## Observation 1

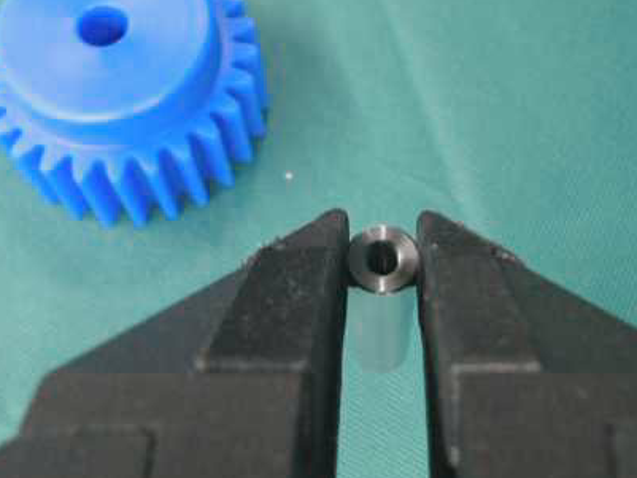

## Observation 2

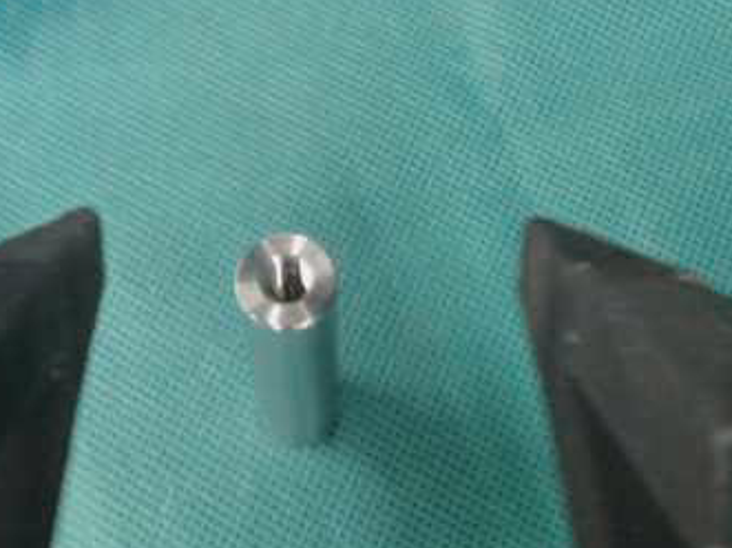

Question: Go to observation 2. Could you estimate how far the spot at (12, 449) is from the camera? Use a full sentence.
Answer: The camera sees the spot at (12, 449) at a depth of 125 millimeters.

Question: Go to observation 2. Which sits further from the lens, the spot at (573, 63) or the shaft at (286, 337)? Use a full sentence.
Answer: Between the shaft at (286, 337) and the spot at (573, 63), the one lying at greater depth is the spot at (573, 63).

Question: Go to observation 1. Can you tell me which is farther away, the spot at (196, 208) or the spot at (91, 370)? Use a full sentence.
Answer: Between the spot at (91, 370) and the spot at (196, 208), the one that lies farther from the camera is the spot at (196, 208).

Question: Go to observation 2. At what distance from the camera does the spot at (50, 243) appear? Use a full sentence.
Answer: The spot at (50, 243) lies at roughly 135 millimeters from the camera.

